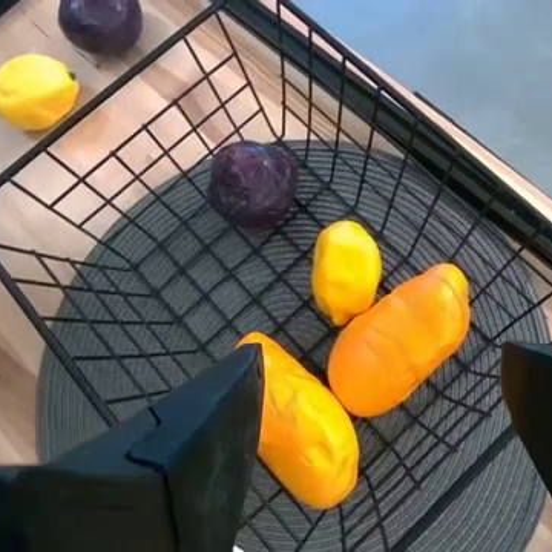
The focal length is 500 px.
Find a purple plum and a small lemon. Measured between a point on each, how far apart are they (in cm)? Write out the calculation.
Purple plum: pixel (250, 183), depth ≈ 34.2 cm
Small lemon: pixel (345, 269), depth ≈ 32.3 cm
Offset across the image ≈ 8.8 cm
Depth offset = 34.2 - 32.3 = 1.9 cm
Distance = √(offset across the image² + depth offset²) = √(8.8² + 1.9²) = 9.0 cm
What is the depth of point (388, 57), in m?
1.455
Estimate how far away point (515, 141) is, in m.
1.348
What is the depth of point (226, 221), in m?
0.394
